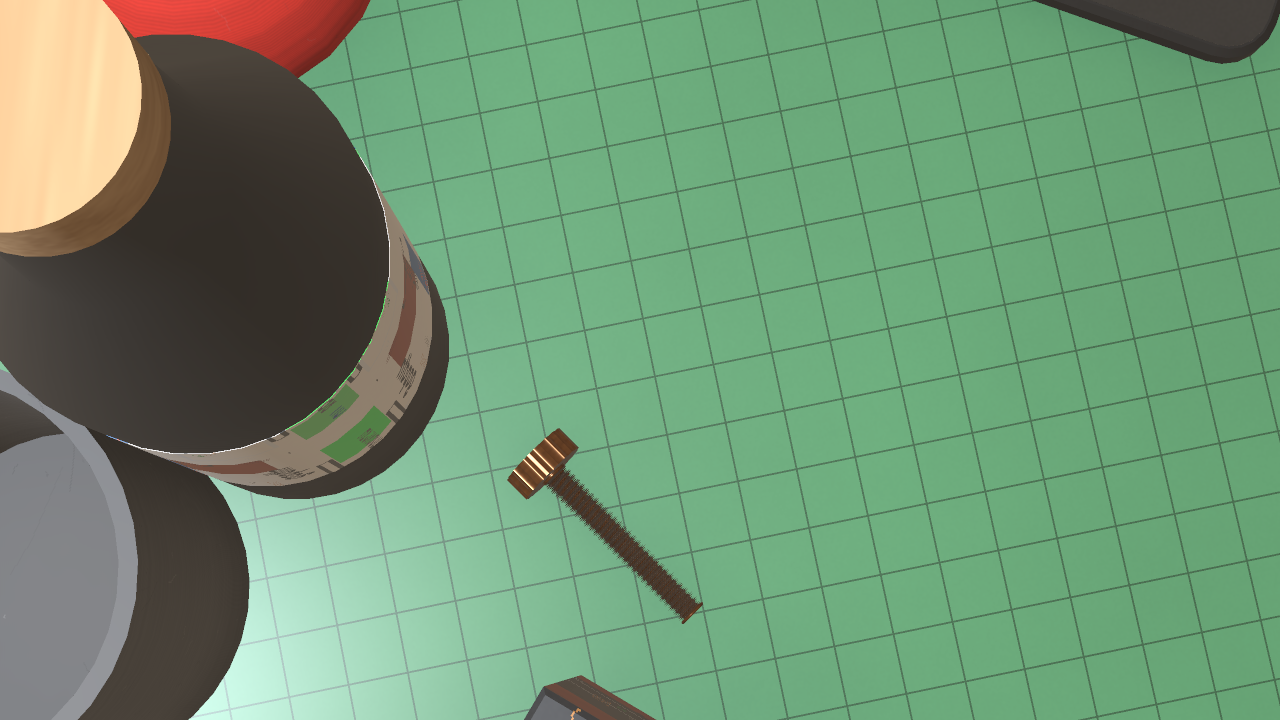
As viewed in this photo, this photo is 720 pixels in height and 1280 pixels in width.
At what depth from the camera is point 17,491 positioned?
0.50m

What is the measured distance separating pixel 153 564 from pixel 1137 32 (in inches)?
8.93

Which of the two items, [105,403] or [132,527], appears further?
[132,527]

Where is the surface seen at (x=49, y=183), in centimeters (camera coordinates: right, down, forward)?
(-6.4, -1.9, 27.6)

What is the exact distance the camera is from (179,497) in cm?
44.6

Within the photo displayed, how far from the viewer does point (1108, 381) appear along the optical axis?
0.51 m

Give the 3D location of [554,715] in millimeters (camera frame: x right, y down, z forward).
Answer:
(-11, 46, 328)

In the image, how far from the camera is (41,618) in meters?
0.50

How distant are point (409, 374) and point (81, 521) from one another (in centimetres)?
9.1

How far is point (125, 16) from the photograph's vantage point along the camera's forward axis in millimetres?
459

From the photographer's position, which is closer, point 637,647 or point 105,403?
point 105,403

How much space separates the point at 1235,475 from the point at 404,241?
0.18 meters

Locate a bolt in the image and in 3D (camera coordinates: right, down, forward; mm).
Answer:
[553,475], at (-17, 22, 494)

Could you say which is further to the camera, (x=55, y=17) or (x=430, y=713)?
(x=430, y=713)

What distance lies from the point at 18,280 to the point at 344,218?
0.05 m

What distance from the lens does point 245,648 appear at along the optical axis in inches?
19.69

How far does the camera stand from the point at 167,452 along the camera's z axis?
15.32 inches

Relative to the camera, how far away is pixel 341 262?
1.184 ft
